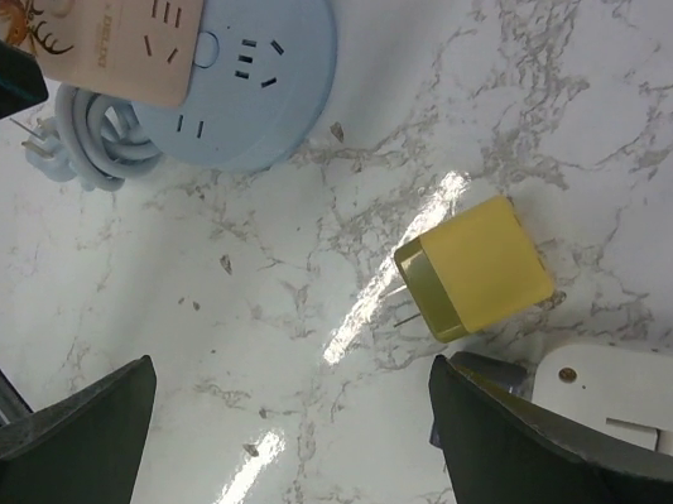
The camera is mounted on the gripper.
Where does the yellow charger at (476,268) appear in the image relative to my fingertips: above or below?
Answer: In the image, the yellow charger at (476,268) is above the fingertips.
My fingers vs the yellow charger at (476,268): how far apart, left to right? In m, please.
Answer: I'd say 0.066m to the right.
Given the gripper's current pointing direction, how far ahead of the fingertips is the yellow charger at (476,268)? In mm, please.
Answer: Something like 42mm.
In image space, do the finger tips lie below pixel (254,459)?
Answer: No.
